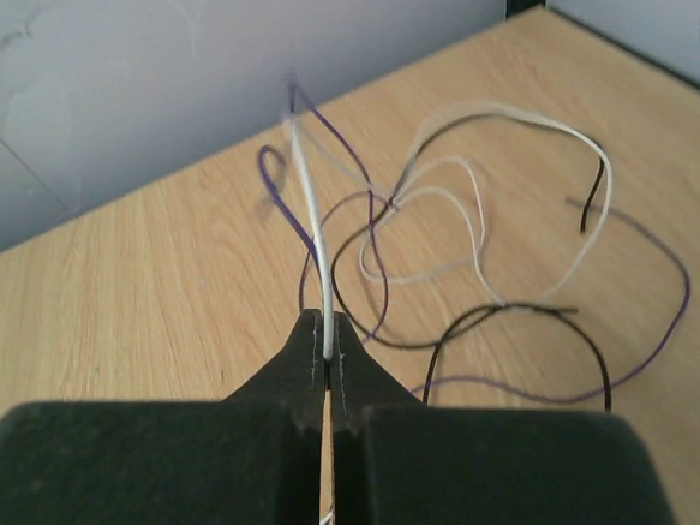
Comparing how far the spot at 491,251 and the spot at 394,88 are from the camera, the nearer is the spot at 491,251.
Along the camera's viewing axis, the spot at 237,206 is 15.5 in out.
distance from the spot at 237,206 to the spot at 195,125 is roughly 5.6 in
The estimated depth of the spot at 362,258 from the camera is 12.9 in.
Along the camera's viewing axis, the spot at 174,297 is 13.7 in out.
The spot at 195,125 sits 18.9 in from the camera.
distance from the spot at 255,118 to the spot at 491,251 is roughly 12.1 in
